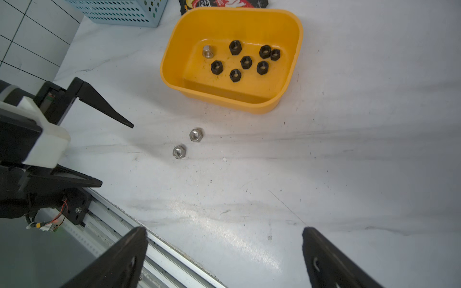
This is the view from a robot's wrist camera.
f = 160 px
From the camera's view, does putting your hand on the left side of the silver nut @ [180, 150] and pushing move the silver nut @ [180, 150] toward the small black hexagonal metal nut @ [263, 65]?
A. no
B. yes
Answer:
B
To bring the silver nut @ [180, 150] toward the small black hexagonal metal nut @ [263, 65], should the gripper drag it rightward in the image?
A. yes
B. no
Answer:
A
